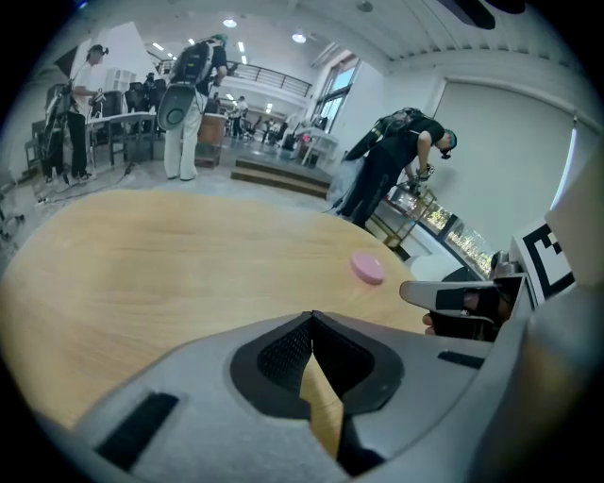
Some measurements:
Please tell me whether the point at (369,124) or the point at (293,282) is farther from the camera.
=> point at (369,124)
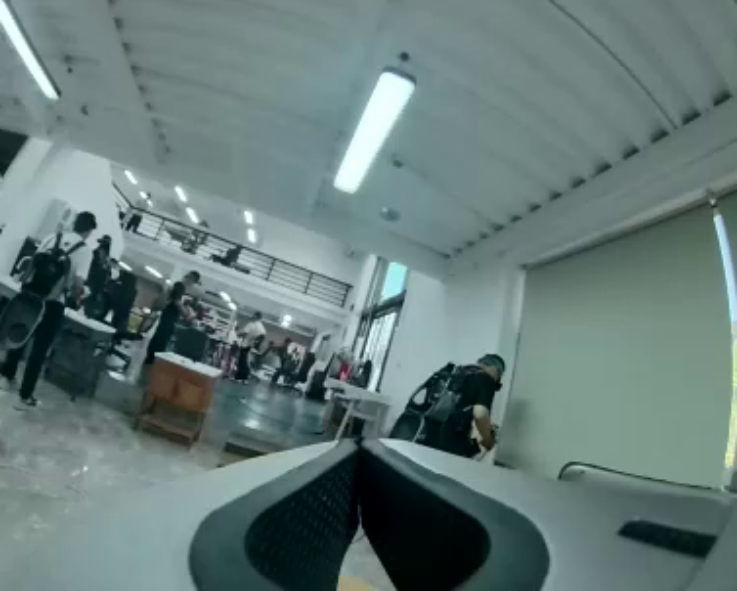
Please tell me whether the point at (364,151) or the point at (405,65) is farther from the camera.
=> point at (364,151)
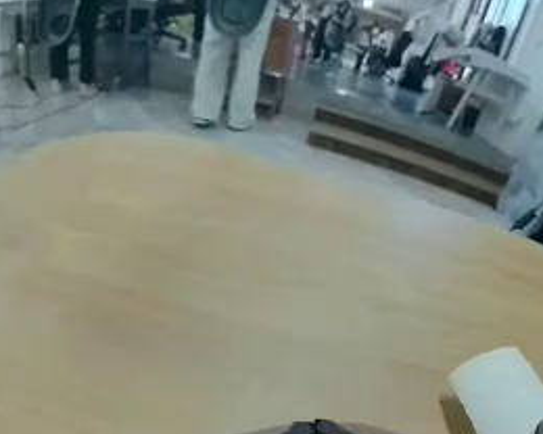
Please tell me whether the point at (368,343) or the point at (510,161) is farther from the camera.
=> point at (510,161)
